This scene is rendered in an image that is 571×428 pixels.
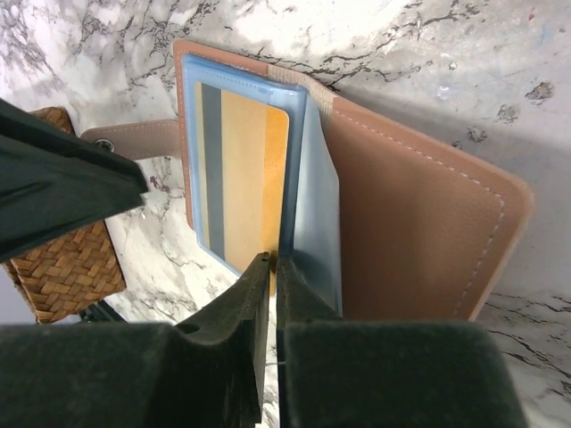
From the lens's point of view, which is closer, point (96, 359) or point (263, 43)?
point (96, 359)

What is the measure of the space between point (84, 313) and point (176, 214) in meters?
0.450

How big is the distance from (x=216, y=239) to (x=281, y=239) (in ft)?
0.163

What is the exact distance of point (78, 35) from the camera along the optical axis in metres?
0.236

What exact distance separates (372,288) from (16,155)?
14.7 cm

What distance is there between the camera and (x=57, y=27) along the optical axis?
0.846 feet

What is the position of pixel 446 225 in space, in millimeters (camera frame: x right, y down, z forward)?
(44, 2, 97)

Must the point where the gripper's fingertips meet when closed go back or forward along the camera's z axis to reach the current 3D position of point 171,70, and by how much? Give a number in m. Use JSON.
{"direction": "forward", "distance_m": 0.026}

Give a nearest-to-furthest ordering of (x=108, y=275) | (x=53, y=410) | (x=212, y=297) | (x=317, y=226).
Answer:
(x=53, y=410), (x=317, y=226), (x=212, y=297), (x=108, y=275)

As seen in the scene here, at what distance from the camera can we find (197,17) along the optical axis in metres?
0.149

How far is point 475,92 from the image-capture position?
0.287 ft

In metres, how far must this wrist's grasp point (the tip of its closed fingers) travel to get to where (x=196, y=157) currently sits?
0.062

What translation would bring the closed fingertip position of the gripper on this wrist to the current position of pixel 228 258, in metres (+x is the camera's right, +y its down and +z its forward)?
(-0.024, 0.001, 0.026)

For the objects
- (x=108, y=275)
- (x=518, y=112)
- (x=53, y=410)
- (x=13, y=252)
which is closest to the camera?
(x=53, y=410)

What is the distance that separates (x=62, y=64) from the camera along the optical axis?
27.7 centimetres

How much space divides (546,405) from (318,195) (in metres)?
0.093

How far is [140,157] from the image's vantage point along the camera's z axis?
190mm

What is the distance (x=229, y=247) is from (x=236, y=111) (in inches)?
2.67

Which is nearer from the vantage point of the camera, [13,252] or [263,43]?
[263,43]

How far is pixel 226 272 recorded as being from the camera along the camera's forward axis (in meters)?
0.209

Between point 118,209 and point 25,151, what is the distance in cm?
4.2

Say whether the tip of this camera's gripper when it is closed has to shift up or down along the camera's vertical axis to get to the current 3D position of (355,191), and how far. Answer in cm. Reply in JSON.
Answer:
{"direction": "up", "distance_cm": 2.8}

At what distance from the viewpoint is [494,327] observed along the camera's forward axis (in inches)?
4.15

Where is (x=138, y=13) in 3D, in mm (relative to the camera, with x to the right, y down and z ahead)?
(-77, -105, 179)

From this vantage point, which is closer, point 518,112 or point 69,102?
point 518,112

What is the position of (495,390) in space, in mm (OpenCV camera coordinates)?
(18, 15, 30)

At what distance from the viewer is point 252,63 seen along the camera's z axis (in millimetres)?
133
